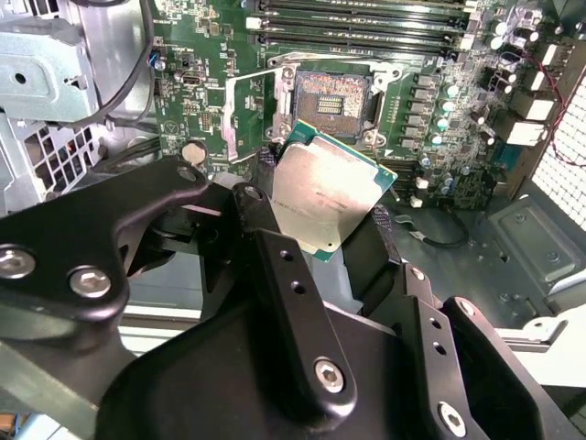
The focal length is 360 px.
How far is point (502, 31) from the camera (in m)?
0.25
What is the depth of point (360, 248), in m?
0.15
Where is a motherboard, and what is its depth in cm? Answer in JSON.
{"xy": [432, 87], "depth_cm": 28.3}
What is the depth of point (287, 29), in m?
0.26
